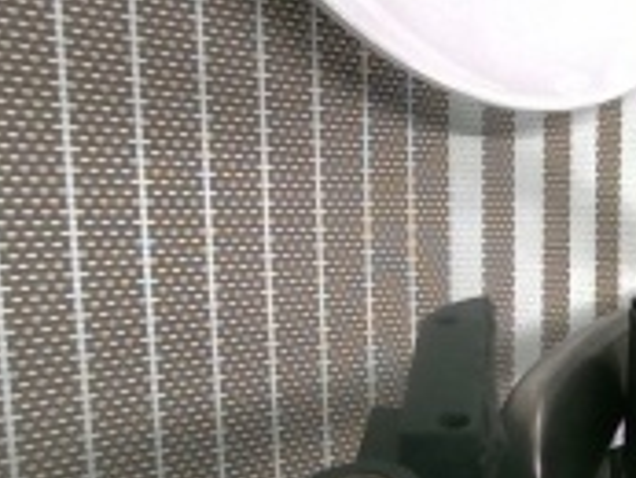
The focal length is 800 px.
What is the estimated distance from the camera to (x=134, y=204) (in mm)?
164

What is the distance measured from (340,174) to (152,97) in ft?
0.143

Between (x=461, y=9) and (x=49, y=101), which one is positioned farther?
(x=461, y=9)

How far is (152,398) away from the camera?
16.7 cm

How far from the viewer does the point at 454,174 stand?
8.02 inches

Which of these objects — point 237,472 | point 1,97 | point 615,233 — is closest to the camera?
point 1,97

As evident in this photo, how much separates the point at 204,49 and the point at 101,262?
4.7 cm

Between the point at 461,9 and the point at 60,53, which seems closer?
the point at 60,53

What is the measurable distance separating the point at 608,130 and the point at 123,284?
5.83 inches

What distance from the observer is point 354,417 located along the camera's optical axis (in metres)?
0.191

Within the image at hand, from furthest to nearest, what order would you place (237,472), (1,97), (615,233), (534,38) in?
(615,233) → (534,38) → (237,472) → (1,97)

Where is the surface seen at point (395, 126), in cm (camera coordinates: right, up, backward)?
(1.9, 2.7, -19.4)

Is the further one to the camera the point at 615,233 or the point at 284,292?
the point at 615,233

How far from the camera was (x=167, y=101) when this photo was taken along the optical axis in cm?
16.7

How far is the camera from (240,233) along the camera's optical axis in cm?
17.5

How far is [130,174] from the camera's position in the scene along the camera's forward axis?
16.4 cm

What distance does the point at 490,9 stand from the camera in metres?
0.198

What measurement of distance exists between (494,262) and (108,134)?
0.102 m

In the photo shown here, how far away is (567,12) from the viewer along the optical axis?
0.210 meters

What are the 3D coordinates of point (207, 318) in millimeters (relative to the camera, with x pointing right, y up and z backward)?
(-22, -17, -172)

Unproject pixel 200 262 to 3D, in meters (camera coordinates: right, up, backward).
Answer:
(-0.023, -0.005, -0.171)

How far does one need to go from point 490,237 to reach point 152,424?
0.098 m

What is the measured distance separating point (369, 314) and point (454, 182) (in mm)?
41
